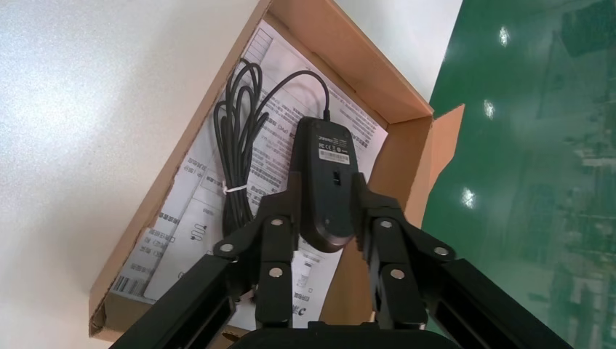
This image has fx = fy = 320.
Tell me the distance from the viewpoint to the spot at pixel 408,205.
25.0 cm.

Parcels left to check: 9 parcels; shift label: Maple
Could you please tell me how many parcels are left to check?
There are 9 parcels left to check.

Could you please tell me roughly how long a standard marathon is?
About 42.2 kilometres

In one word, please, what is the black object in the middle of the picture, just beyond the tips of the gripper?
Mouse

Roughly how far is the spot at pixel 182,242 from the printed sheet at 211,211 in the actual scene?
2.6 cm.

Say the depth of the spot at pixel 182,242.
19.8 cm.

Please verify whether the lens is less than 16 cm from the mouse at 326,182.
No.

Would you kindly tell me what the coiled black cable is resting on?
The coiled black cable is resting on printed papers.

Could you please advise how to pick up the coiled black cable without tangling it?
Grip the tied bundle gently

